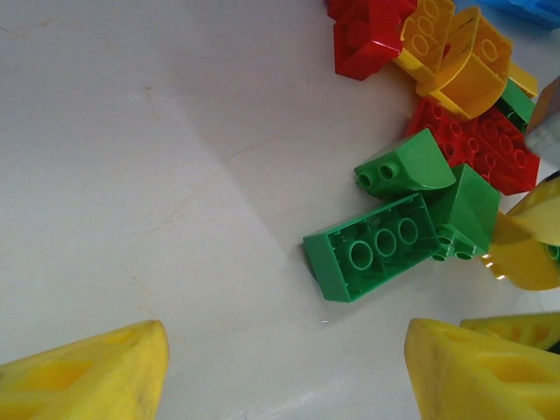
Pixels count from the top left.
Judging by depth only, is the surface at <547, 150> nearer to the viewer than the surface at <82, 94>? Yes
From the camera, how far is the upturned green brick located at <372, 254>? About 6.1 inches
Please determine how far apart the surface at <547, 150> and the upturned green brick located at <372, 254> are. About 2.9 inches
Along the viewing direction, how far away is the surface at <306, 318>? About 6.2 inches
